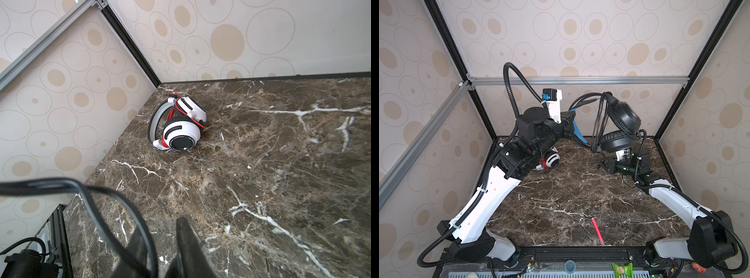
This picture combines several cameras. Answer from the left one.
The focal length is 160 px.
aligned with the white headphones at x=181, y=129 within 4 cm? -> no
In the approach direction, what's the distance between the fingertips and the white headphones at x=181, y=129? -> 28.3 cm
